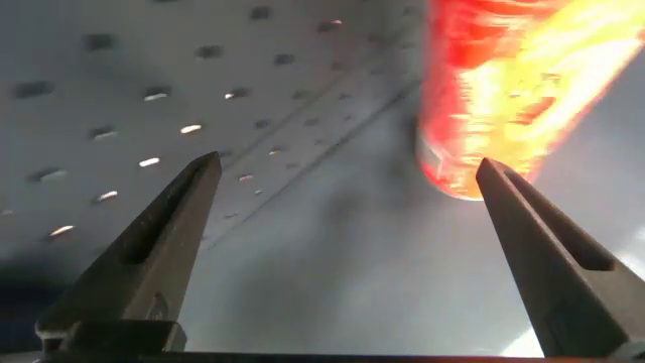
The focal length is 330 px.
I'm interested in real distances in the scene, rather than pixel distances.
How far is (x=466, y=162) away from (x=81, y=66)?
16.4 cm

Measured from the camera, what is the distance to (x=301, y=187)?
0.756 ft

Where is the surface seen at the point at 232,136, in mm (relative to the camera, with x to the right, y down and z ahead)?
(-47, -25, 175)

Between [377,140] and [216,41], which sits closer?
[216,41]

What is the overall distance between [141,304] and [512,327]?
0.18m

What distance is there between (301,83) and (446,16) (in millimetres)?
80

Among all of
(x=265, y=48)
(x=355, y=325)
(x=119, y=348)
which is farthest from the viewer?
(x=355, y=325)

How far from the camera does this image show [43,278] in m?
0.15

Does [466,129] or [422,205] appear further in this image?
[422,205]

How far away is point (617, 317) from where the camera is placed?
6.5cm

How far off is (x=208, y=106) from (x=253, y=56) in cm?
3.0

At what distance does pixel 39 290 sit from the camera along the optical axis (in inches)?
5.90

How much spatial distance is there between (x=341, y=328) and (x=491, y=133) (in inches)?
5.12

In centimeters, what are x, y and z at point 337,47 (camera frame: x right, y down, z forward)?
(0.8, -7.1, 17.3)

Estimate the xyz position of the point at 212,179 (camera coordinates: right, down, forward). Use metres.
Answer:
(-0.040, -0.002, 0.123)

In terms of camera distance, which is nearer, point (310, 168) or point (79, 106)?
point (79, 106)

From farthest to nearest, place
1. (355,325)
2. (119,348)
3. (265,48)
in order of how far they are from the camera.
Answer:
(355,325) > (265,48) > (119,348)

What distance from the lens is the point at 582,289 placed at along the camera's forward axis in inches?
2.87

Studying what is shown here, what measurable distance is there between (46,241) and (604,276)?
0.20 meters

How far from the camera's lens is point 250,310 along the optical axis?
0.21 m

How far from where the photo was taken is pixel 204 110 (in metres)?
0.15

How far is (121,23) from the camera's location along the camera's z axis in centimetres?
10.7

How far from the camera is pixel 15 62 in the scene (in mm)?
98
